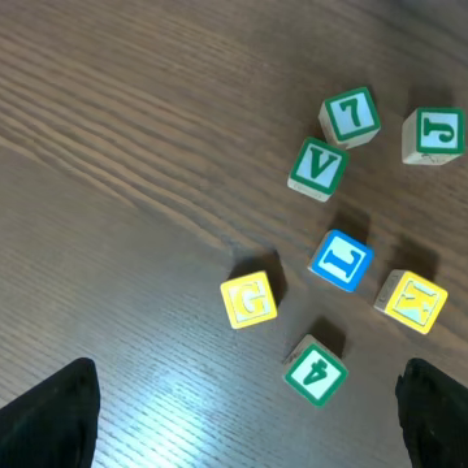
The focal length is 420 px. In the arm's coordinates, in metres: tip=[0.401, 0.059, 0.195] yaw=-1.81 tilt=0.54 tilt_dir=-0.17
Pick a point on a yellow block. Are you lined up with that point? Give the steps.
Yellow block: pixel (246, 291)
Where the gripper would land: (252, 311)
Offset right in the picture ≈ -0.004 m
Offset up in the picture ≈ 0.012 m
Picture right, in the arm's axes = (cos(yaw), sin(yaw)) = (cos(-1.81), sin(-1.81)) = (-0.237, -0.972)
Picture up, in the arm's axes = (-sin(yaw), cos(yaw)) = (0.972, -0.237)
Move = offset right × picture right + offset up × picture up = -0.004 × (-0.237, -0.972) + 0.012 × (0.972, -0.237) = (0.013, 0.001) m
Target = tip + move = (0.401, 0.059) + (0.013, 0.001) = (0.414, 0.060) m
Length of the move = √(0.013² + 0.001²) = 0.013 m
Lined up (within 0.02 m)? 0.013 < 0.02, so yes
